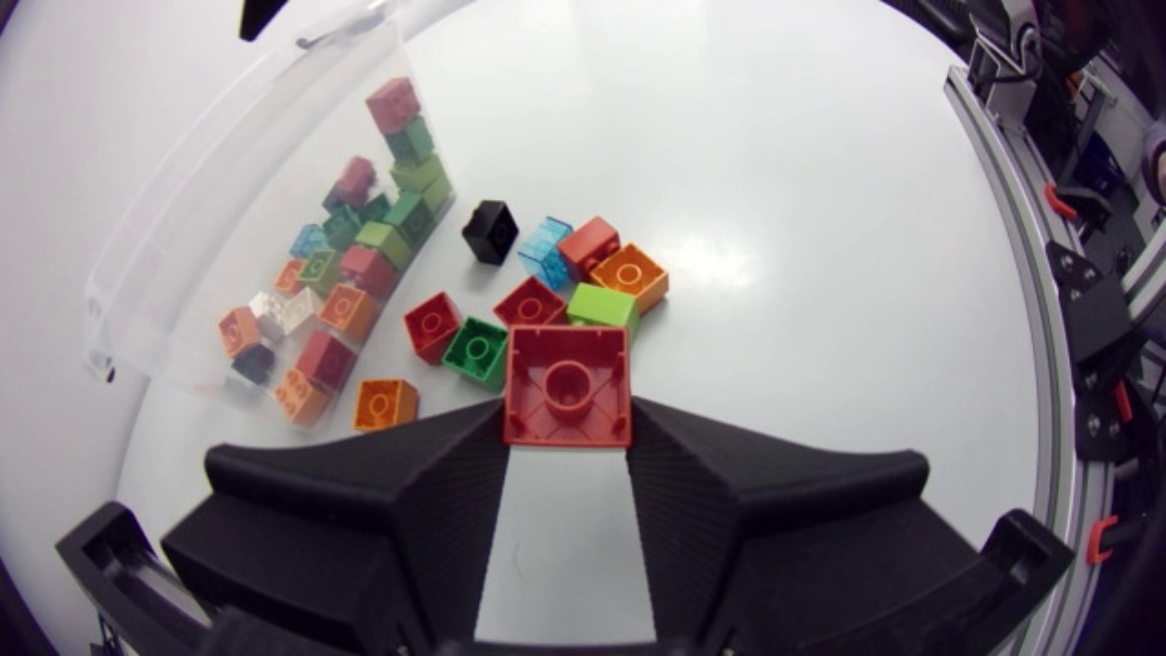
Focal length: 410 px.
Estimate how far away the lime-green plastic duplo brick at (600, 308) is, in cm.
20.5
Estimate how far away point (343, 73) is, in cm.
18.2
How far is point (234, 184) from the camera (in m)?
0.143
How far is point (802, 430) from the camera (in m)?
0.178
